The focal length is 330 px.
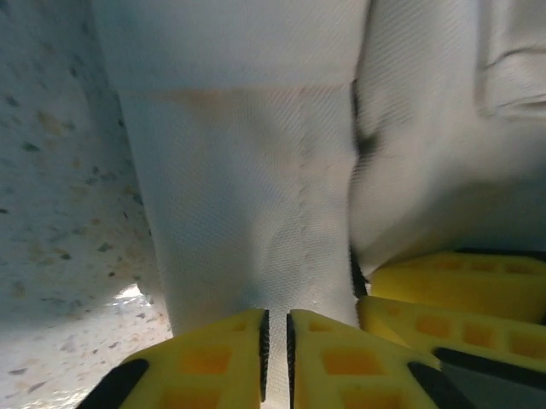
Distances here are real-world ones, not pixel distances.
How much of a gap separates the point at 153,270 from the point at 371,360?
64mm

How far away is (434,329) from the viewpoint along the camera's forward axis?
4.01 inches

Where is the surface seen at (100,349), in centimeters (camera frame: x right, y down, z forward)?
(-5.0, 4.2, 9.5)

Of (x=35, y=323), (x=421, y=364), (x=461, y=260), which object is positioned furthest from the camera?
(x=461, y=260)

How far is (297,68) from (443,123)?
0.155 feet

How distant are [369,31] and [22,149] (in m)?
0.081

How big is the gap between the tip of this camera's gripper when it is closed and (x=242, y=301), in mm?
12

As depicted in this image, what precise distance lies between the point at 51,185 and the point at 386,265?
119mm

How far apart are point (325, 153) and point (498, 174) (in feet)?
0.203

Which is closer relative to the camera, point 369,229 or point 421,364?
point 421,364

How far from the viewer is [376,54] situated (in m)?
0.080

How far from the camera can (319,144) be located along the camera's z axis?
87 mm

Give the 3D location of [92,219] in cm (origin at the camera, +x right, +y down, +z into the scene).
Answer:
(-4.5, 0.4, 8.2)

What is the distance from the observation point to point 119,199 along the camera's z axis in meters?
0.084

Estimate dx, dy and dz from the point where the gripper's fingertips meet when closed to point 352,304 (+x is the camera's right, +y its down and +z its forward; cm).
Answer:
(2.6, 0.0, 2.0)

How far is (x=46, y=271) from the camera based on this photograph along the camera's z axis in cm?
8.0

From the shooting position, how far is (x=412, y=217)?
0.116 meters

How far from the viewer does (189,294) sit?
0.091 meters

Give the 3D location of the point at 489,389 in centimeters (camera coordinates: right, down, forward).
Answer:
(5.2, 4.5, 7.9)

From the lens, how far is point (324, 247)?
0.100m

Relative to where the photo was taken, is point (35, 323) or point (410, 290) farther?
point (410, 290)

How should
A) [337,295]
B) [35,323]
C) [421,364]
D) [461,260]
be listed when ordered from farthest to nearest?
[461,260], [337,295], [35,323], [421,364]

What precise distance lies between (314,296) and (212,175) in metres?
0.049

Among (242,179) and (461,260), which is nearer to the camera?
(242,179)

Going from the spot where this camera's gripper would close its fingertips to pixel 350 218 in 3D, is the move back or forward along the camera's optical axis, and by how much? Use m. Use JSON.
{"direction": "forward", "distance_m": 0.019}

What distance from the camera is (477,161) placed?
0.103 m

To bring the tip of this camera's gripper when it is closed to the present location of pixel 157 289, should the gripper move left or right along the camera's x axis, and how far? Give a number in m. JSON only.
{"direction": "left", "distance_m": 0.036}
